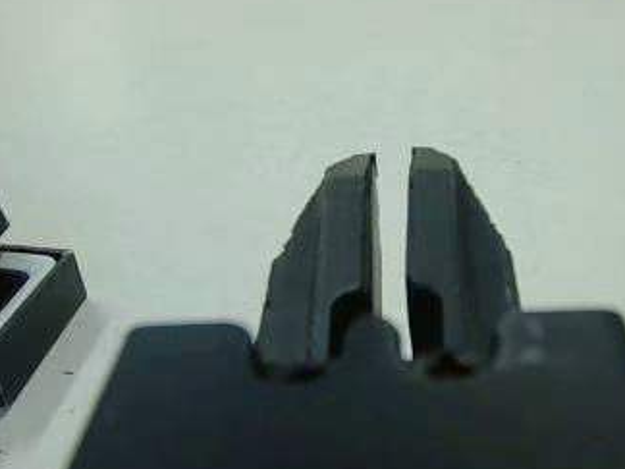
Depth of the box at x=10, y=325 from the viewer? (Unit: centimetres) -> 18.2cm.
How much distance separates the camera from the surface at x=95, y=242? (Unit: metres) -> 0.245m.
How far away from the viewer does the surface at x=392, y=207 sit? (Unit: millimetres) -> 251mm.
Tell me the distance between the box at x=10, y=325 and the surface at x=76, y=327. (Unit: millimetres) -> 29mm.
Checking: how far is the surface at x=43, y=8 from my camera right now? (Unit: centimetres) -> 47.5cm.
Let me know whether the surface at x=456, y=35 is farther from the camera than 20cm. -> Yes.
